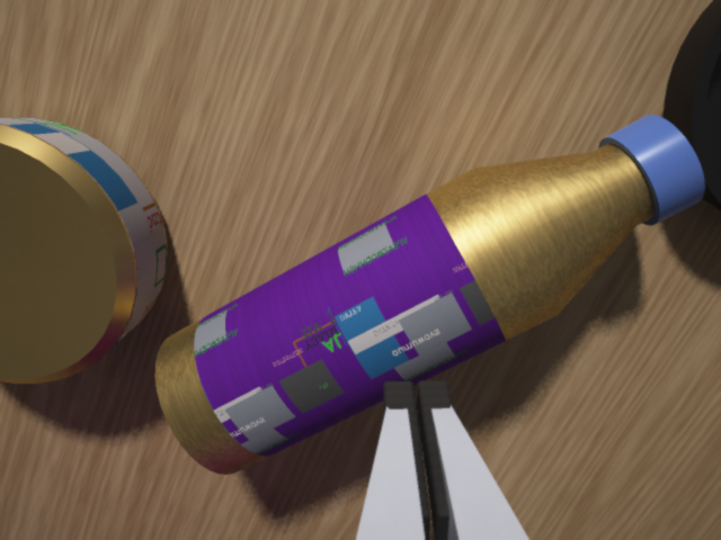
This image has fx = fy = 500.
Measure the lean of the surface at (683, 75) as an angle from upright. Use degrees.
9
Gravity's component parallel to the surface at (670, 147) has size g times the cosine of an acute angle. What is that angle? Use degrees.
58
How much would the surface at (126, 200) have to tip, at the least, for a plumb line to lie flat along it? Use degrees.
0
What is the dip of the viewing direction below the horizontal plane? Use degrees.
72
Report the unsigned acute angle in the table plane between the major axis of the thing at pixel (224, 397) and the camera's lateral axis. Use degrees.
30
